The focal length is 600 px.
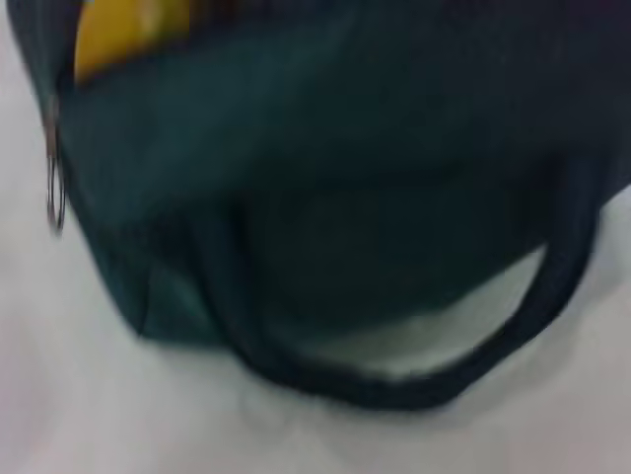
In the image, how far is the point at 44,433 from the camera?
293 millimetres

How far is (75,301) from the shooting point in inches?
13.27

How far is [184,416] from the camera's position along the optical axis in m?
0.292

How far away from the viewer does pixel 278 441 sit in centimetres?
28.1

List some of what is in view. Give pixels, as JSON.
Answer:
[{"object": "bag", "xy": [345, 178]}, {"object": "loop handle", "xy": [444, 375]}]

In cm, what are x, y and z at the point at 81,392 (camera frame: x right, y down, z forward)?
(-12.1, 7.7, 30.4)

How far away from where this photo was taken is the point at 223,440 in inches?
11.15

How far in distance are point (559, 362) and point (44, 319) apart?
27.2 centimetres

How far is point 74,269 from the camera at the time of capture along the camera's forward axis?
351mm

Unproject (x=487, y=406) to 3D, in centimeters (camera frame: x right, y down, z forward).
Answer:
(7.8, 7.9, 28.4)

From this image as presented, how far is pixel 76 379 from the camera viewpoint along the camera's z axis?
30.8 centimetres

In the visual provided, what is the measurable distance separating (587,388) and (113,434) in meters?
0.228

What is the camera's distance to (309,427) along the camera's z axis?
0.284 meters

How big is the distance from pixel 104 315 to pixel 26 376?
0.048 m

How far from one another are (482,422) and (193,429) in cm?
13.7
